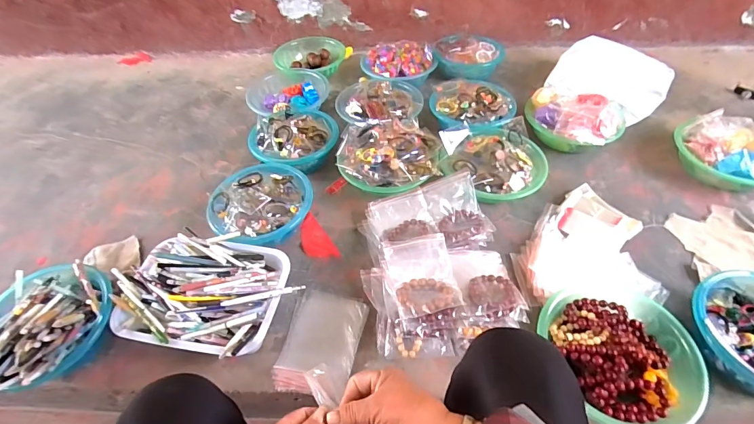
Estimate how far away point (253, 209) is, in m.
0.829
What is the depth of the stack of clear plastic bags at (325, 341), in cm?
70.5
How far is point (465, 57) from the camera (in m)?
1.229
